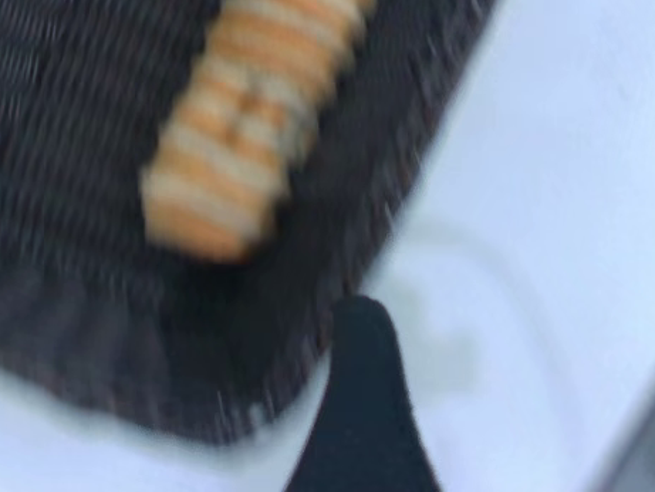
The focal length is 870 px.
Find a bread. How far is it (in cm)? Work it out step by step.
Position in the image: (255, 94)
Edge pixels: (193, 68), (318, 128)
Span in the image = sqrt((318 - 193)^2 + (128 - 68)^2) = 139 px
Actual span: about 6.2 cm
Distance = focal length * actual span / span in the image = 870 * 6.2 / 139 = 38.8 cm
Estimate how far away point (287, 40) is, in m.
0.381
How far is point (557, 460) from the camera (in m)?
0.414
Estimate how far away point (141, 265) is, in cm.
41.6
